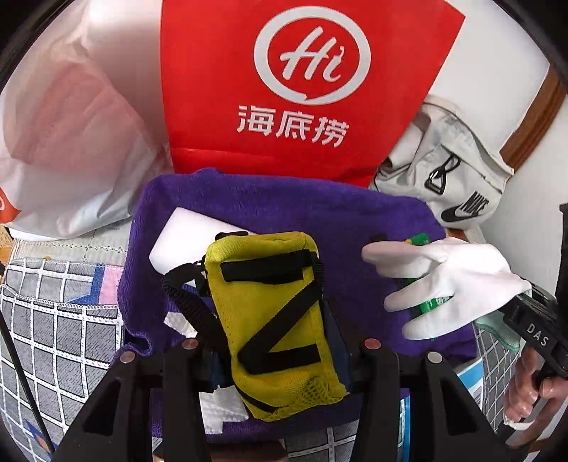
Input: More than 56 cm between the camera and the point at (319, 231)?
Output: nope
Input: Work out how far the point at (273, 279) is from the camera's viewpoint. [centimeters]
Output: 11.4 cm
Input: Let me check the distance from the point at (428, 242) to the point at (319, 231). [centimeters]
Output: 14.5 cm
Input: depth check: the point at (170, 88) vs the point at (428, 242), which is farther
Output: the point at (428, 242)
